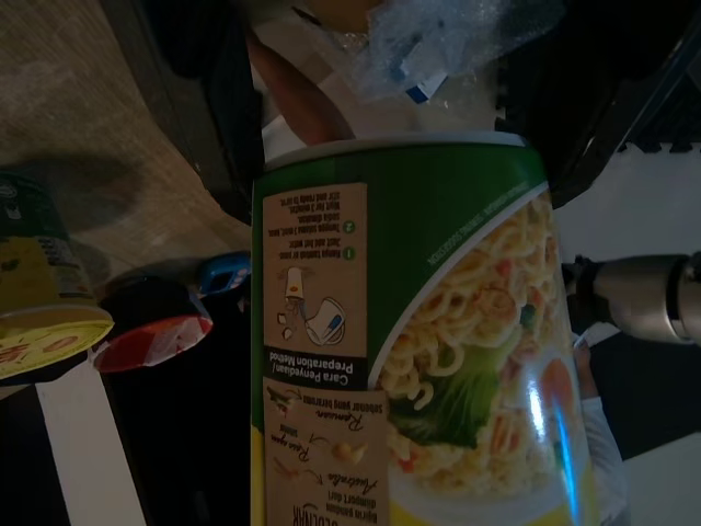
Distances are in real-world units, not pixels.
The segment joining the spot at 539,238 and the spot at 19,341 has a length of 11.8in.
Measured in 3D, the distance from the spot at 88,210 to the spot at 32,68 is 5.5in.
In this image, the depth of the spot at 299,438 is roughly 3.0in.
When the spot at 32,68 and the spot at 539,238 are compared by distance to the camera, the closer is the spot at 539,238.
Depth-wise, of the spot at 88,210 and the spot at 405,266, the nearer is the spot at 405,266.
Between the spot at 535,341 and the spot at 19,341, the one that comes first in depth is the spot at 535,341.
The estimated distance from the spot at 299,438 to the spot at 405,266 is 1.4in.
